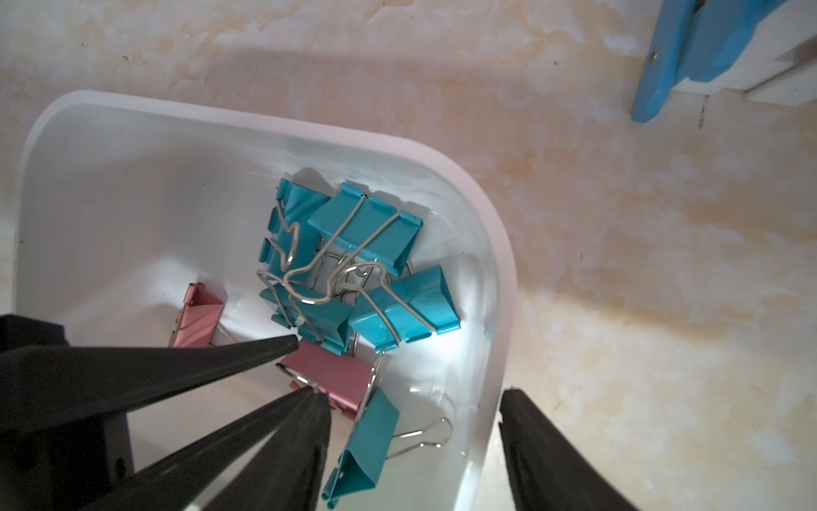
How wide is the small teal clip located at (370,215) where the fingers would close on it?
32mm
Give me the longest visible dimension of the small teal clip located at (370,215).
55mm
Say which is more distant from the camera: the small teal clip located at (370,215) or the pink clip located at (197,320).
the pink clip
Where along the depth axis is the teal binder clip located at (287,251), counting from the camera?
175mm
